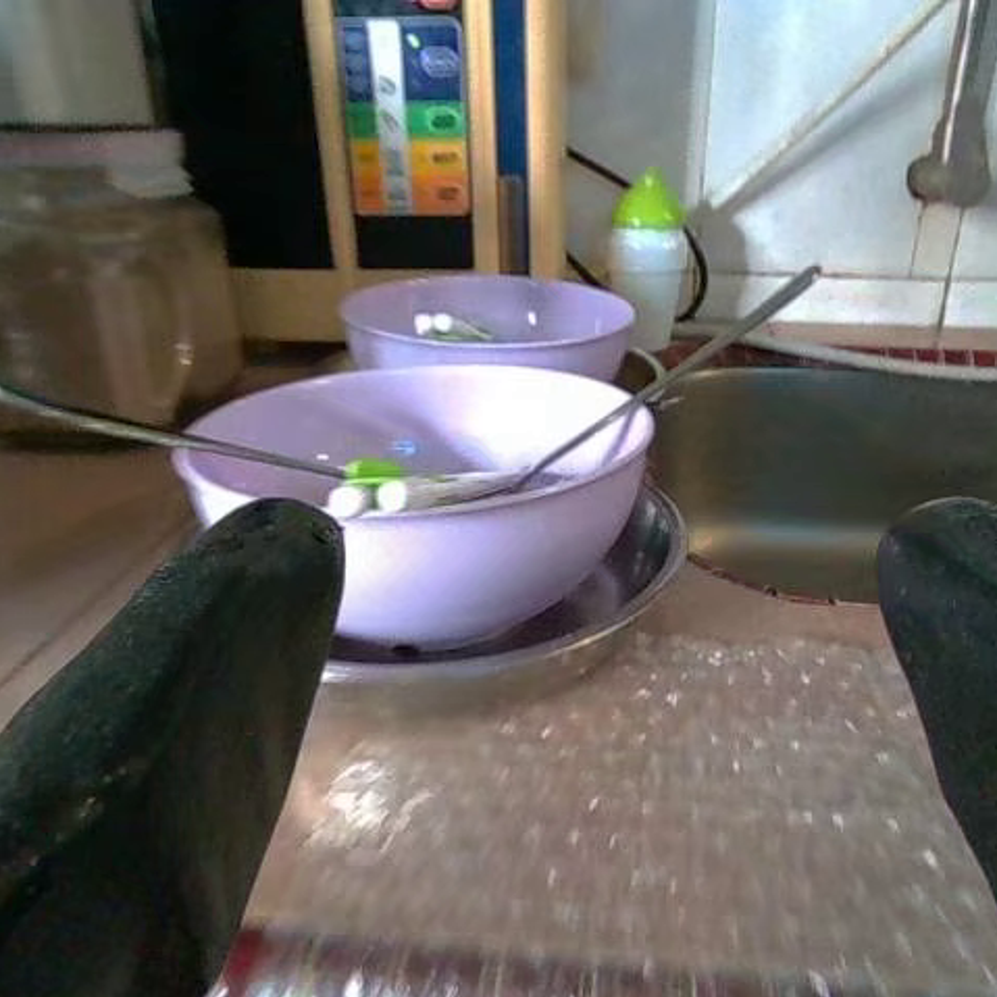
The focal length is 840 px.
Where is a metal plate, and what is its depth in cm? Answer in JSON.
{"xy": [567, 640], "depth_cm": 21.0}
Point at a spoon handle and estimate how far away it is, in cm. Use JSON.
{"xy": [223, 448], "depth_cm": 25.1}
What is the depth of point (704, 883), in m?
0.18
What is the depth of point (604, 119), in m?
0.59
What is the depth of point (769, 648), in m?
0.26
